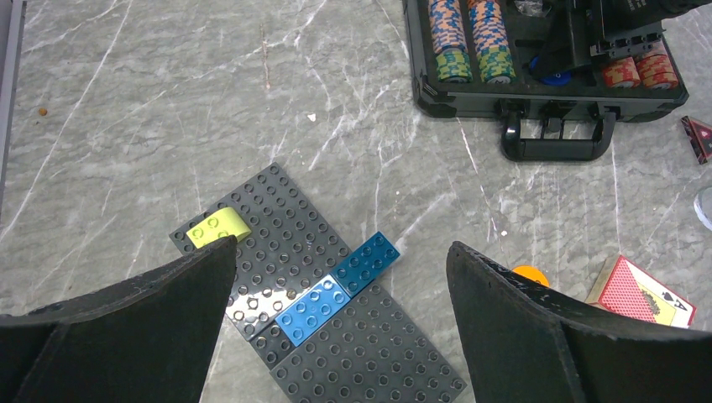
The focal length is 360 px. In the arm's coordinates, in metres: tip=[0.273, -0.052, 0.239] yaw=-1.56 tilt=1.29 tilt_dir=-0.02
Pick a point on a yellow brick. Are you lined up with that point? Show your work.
Yellow brick: at (223, 224)
Where the gripper would land if lowered vertically: (325, 305)
Error right in the picture ≈ -0.098 m
Error up in the picture ≈ 0.069 m
Picture right, in the arm's axes = (cos(yaw), sin(yaw)) = (cos(-1.56), sin(-1.56)) = (0.011, -1.000)
Picture up, in the arm's axes = (-sin(yaw), cos(yaw)) = (1.000, 0.011)
Move = error right × picture right + error up × picture up = -0.098 × (0.011, -1.000) + 0.069 × (1.000, 0.011) = (0.068, 0.099) m
New position = tip + move = (0.273, -0.052) + (0.068, 0.099) = (0.341, 0.047) m
Length of the move = √(0.068² + 0.099²) = 0.120 m
Lined up (within 0.02 m)? 0.120 ≥ 0.02, so no
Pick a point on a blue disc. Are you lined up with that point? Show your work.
Blue disc: at (557, 80)
Where the gripper would land if lowered vertically: (325, 305)
Error right in the picture ≈ 0.269 m
Error up in the picture ≈ 0.268 m
Picture right, in the arm's axes = (cos(yaw), sin(yaw)) = (cos(-1.56), sin(-1.56)) = (0.011, -1.000)
Picture up, in the arm's axes = (-sin(yaw), cos(yaw)) = (1.000, 0.011)
Move = error right × picture right + error up × picture up = 0.269 × (0.011, -1.000) + 0.268 × (1.000, 0.011) = (0.271, -0.266) m
New position = tip + move = (0.273, -0.052) + (0.271, -0.266) = (0.544, -0.318) m
Length of the move = √(0.271² + (-0.266)²) = 0.380 m
Lined up (within 0.02 m)? 0.380 ≥ 0.02, so no
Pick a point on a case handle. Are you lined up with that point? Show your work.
Case handle: at (522, 149)
Where the gripper would land if lowered vertically: (325, 305)
Error right in the picture ≈ 0.222 m
Error up in the picture ≈ 0.183 m
Picture right, in the arm's axes = (cos(yaw), sin(yaw)) = (cos(-1.56), sin(-1.56)) = (0.011, -1.000)
Picture up, in the arm's axes = (-sin(yaw), cos(yaw)) = (1.000, 0.011)
Move = error right × picture right + error up × picture up = 0.222 × (0.011, -1.000) + 0.183 × (1.000, 0.011) = (0.185, -0.220) m
New position = tip + move = (0.273, -0.052) + (0.185, -0.220) = (0.458, -0.272) m
Length of the move = √(0.185² + (-0.220)²) = 0.287 m
Lined up (within 0.02 m)? 0.287 ≥ 0.02, so no
